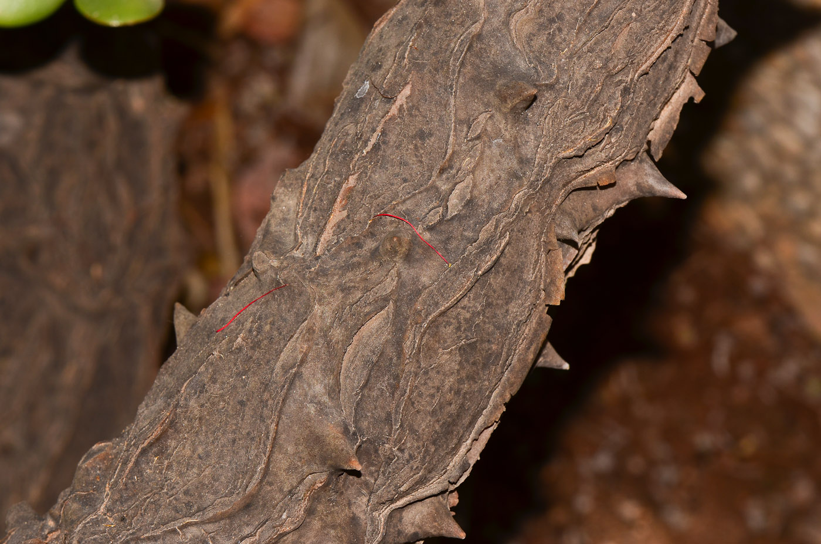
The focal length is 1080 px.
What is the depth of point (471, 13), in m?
0.142
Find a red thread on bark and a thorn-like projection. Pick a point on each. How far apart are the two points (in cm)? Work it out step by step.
Red thread on bark: at (414, 231), depth ~ 14.1 cm
Thorn-like projection: at (646, 178), depth ~ 15.0 cm
Offset in the image plane ~ 3.3 cm
Depth offset = 15.0 - 14.1 = 0.9 cm
Distance = sqrt(offset in the image plane**2 + depth offset**2) = sqrt(3.3**2 + 0.9**2) = 3.4 cm
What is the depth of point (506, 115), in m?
0.142
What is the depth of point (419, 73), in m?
0.142
